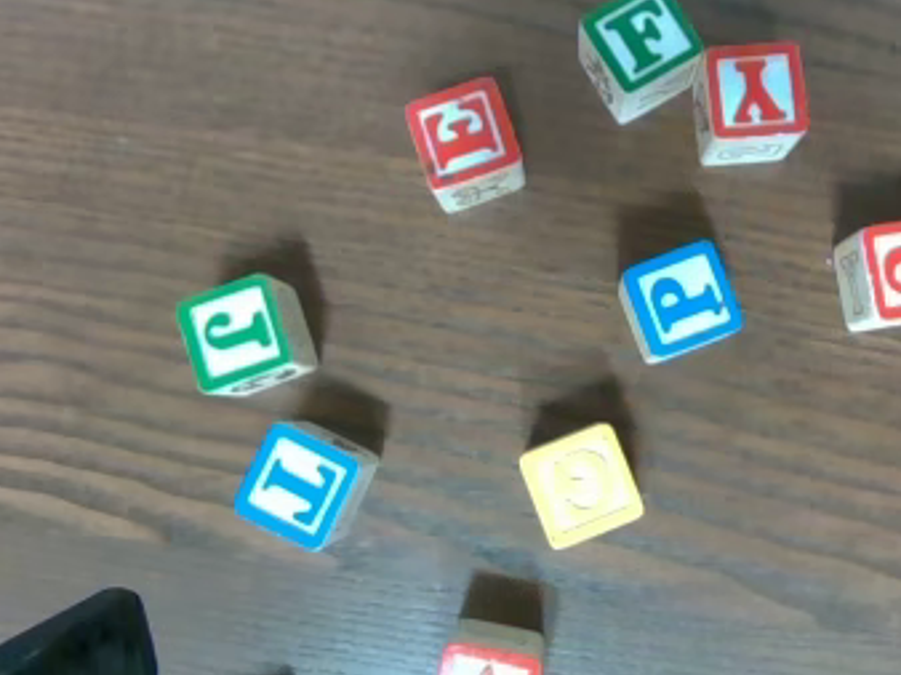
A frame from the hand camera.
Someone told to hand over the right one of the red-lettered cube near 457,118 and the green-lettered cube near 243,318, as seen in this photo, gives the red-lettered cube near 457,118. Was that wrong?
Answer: no
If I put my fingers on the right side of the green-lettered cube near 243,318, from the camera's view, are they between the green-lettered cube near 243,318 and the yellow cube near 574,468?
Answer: yes
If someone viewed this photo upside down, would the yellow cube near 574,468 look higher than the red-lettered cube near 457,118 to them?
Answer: yes
